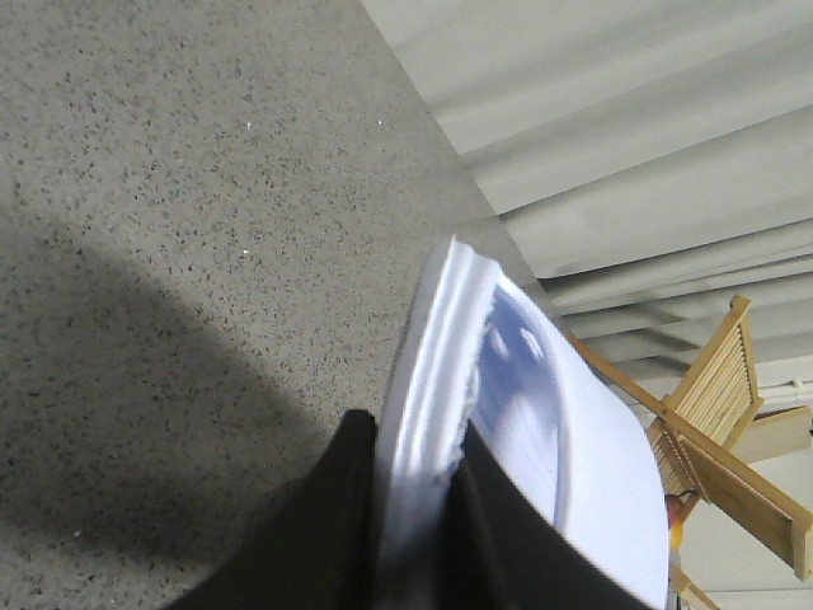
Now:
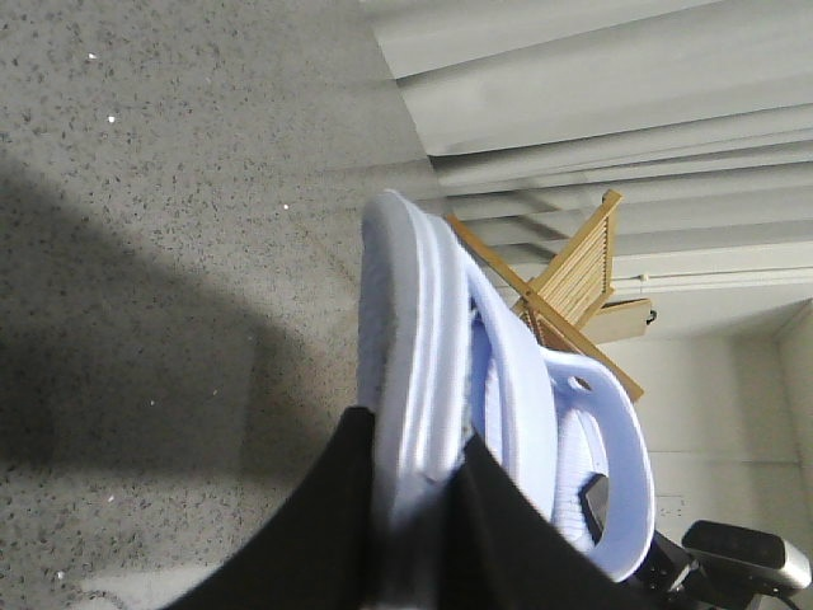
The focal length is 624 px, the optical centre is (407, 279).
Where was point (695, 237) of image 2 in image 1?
out of view
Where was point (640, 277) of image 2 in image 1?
[792, 383]
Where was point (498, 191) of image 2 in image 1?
[615, 306]
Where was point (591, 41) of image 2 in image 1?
[688, 157]
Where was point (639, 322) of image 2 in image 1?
[800, 433]
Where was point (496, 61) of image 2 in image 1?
[594, 187]
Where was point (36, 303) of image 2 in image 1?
[206, 464]
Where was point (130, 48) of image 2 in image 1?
[273, 238]
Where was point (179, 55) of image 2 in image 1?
[311, 234]
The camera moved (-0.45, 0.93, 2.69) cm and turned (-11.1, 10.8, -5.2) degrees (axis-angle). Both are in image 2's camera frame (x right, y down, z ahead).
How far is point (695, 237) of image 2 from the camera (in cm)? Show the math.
Match in image 1: out of view, so can't triangulate
Estimated depth ≈ 116.6 cm
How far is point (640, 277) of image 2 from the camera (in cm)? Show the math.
Match in image 1: (792, 383)
Lens distortion: small
Without the rotation = (792, 383) rotated by (11.1, -10.8, 5.2) degrees = (636, 283)
Shift in y = 283 − 277 = 6 px, too small to triangulate
Estimated depth ≈ 133.7 cm
